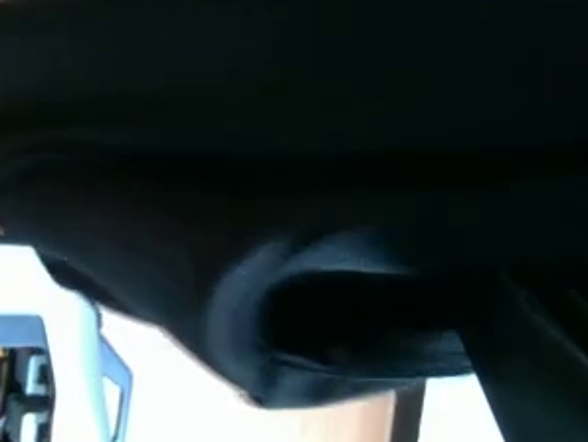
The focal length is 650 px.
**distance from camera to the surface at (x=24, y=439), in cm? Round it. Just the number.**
91

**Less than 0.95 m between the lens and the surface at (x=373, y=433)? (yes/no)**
no

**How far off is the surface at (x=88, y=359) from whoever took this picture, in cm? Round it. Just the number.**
94

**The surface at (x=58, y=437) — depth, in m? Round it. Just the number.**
0.93

